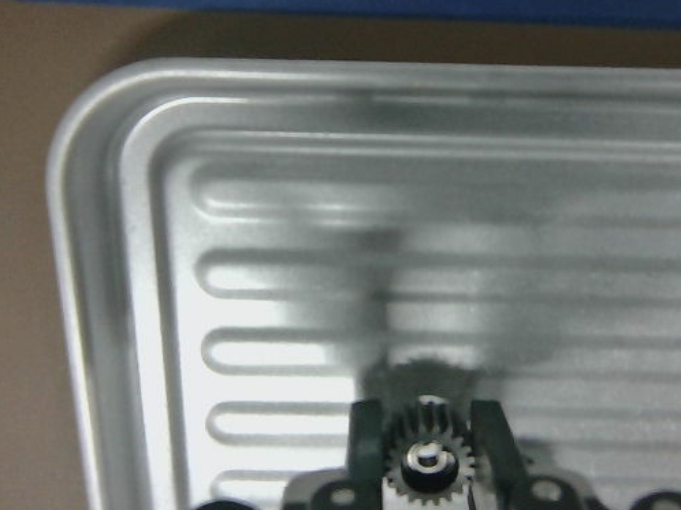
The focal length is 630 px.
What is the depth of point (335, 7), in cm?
13.6
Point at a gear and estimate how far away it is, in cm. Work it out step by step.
Position in the image: (428, 462)
Edges: (430, 397), (430, 502)
Apparent size = 502 − 397 = 105 px
Physical size ≈ 2.5 cm
Depth = focal length × physical size ÷ apparent size = 630 × 2.5 ÷ 105 = 15.0 cm
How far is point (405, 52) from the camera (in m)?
0.139
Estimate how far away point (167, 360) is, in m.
0.157
